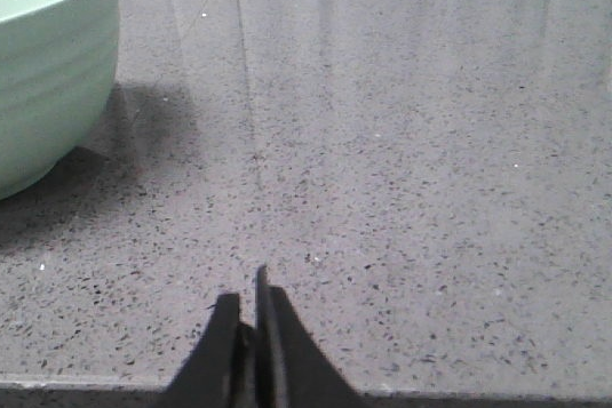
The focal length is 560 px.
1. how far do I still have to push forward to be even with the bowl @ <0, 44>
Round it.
approx. 12cm
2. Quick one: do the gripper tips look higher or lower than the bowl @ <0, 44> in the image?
lower
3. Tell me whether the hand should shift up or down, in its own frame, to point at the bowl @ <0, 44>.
up
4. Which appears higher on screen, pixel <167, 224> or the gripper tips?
pixel <167, 224>
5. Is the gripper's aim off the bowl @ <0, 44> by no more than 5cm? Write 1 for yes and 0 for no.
0
